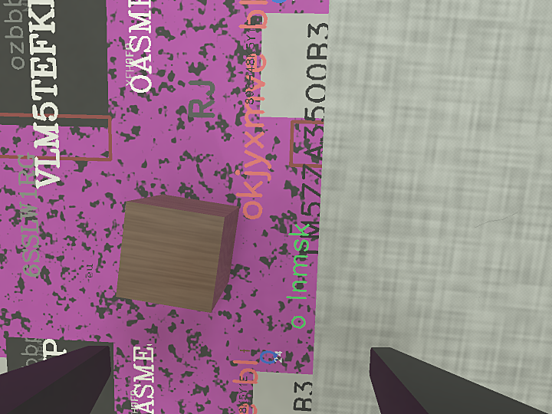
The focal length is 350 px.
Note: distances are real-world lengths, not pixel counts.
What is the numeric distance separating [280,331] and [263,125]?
0.105 metres

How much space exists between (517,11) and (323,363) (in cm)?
19.3

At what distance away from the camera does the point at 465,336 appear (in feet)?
0.579

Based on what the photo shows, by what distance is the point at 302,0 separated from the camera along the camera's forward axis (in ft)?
0.535

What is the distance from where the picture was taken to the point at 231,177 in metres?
0.173

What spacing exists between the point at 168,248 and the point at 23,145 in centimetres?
10.5

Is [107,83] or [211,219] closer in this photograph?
[211,219]

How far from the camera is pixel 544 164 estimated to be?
0.545 feet

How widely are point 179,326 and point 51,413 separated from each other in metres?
0.106

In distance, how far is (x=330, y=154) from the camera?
170 mm

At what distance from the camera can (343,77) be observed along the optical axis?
166mm

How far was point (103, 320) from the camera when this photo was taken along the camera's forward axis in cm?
18.4

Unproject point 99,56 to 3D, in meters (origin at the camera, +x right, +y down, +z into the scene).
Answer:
(-0.086, -0.073, 0.170)

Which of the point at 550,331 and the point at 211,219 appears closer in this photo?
the point at 211,219

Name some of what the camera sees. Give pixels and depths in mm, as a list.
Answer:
- cube [176,251]: 138 mm

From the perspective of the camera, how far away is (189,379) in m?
0.186

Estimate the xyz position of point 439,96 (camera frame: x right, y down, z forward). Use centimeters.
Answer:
(7.7, -5.2, 16.5)
